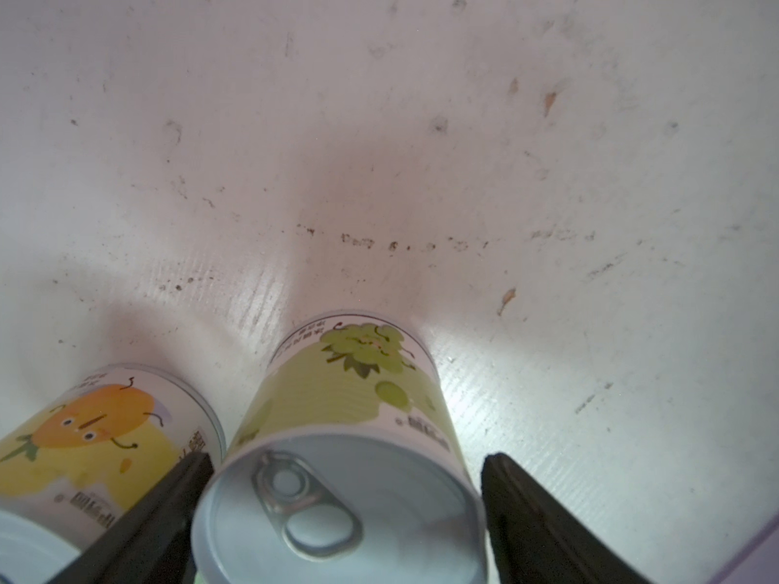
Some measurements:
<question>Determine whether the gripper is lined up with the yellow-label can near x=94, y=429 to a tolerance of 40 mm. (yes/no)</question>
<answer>No.</answer>
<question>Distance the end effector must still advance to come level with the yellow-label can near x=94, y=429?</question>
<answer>~14 mm.</answer>
